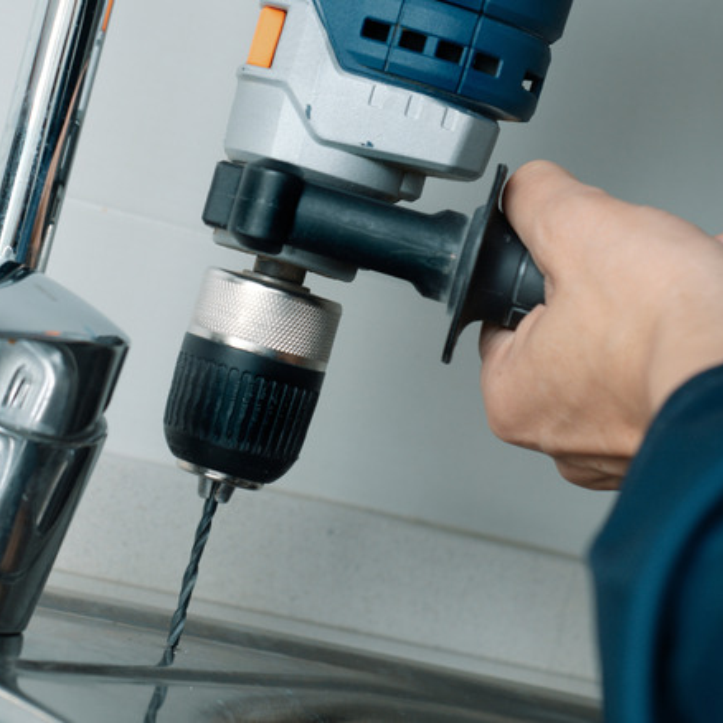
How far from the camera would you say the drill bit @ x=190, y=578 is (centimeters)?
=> 59.6 cm.
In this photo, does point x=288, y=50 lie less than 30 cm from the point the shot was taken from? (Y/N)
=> N.
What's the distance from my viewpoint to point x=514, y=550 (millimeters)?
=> 792 mm.
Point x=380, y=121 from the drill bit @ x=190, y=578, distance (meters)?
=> 0.169 m.
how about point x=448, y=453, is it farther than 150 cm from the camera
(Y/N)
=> N.
